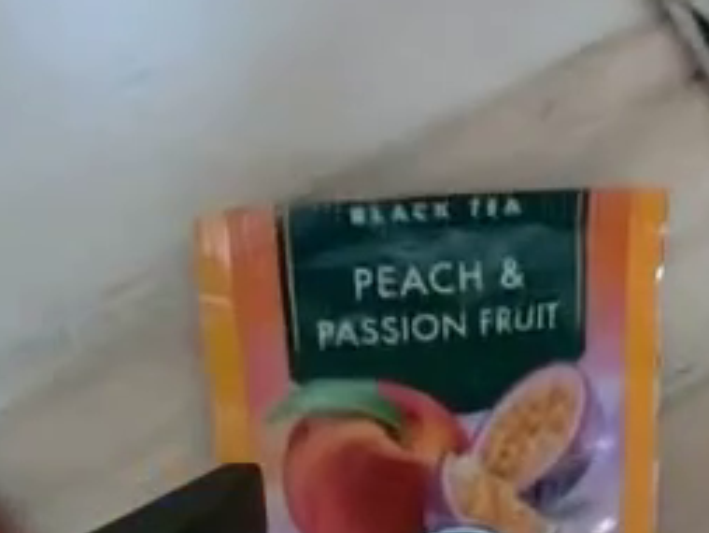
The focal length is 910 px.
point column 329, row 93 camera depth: 5.0 in
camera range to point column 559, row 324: 5.1 in
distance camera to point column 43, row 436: 5.0 in
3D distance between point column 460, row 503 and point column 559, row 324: 1.2 in
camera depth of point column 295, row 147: 5.0 in
